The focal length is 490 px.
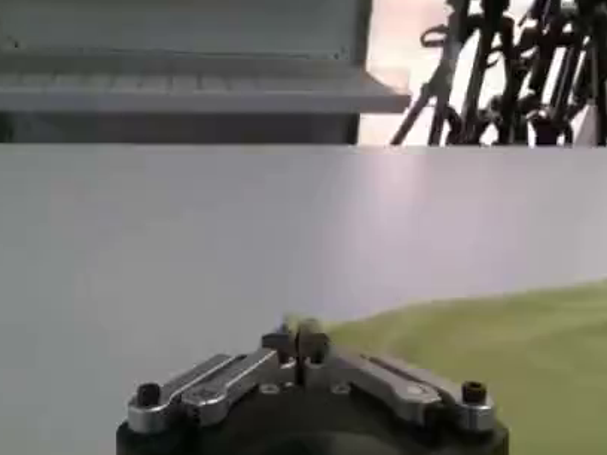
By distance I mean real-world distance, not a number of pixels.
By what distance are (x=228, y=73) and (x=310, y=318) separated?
889 millimetres

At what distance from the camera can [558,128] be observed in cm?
126.9

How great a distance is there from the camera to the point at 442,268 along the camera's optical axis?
0.315 metres

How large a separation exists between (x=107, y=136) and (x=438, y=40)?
0.863 m

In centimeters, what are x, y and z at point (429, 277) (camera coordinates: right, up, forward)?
(7.6, -3.0, 30.5)

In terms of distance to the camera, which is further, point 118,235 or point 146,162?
point 146,162

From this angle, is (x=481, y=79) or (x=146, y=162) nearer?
(x=146, y=162)

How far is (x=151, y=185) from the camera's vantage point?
38.5 centimetres

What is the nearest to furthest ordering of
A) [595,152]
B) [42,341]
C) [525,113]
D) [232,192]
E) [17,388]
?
[17,388] < [42,341] < [232,192] < [595,152] < [525,113]

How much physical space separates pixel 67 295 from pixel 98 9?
1.061m

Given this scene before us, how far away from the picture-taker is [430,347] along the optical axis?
249 mm

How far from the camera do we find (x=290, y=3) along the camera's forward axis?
3.936 feet

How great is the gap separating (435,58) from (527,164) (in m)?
0.933

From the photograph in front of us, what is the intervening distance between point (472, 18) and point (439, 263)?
1027 millimetres

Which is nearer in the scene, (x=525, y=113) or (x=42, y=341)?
(x=42, y=341)

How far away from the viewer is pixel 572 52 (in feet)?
4.065

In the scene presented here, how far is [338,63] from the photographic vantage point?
124.3 cm

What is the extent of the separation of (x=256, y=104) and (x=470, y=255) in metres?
0.689

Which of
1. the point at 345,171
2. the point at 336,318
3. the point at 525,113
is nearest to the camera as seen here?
the point at 336,318

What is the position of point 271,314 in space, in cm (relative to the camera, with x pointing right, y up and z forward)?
(-1.7, -4.6, 25.9)

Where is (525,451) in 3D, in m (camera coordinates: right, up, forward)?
(0.087, -0.088, 0.201)

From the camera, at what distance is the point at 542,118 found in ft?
4.149

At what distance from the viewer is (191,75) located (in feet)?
3.313
